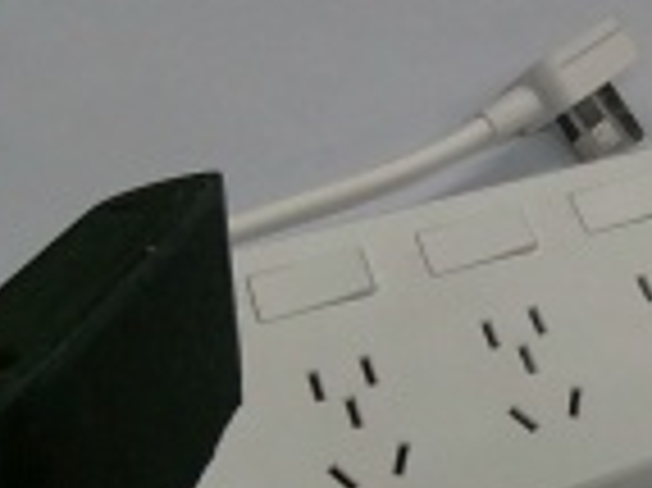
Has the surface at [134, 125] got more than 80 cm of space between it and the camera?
no
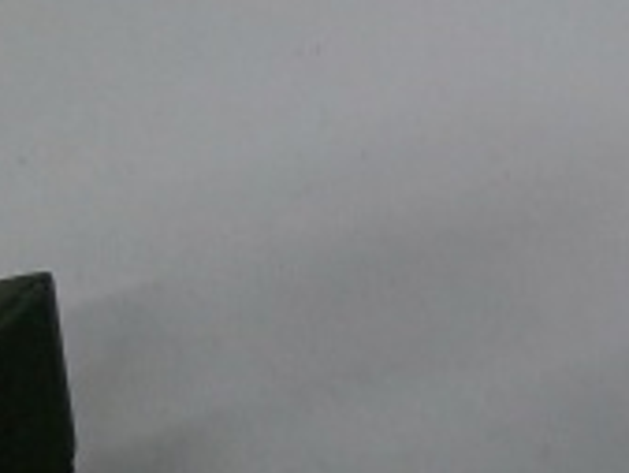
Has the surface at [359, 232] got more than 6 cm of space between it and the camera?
yes
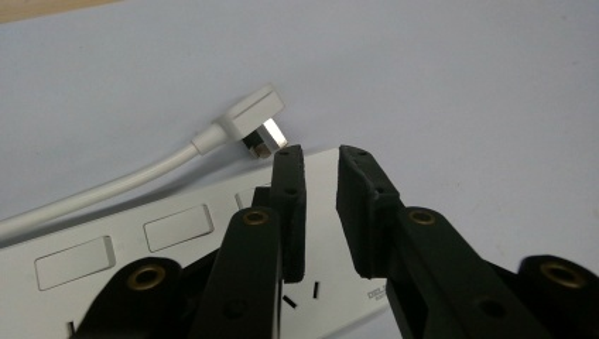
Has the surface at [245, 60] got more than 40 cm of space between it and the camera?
no
